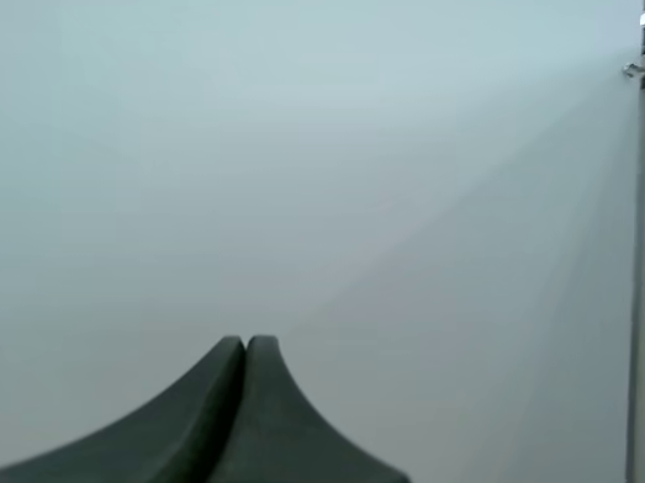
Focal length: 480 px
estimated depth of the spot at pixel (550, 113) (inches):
21.0
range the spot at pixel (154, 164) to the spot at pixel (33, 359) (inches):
10.5
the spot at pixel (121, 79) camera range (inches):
19.8
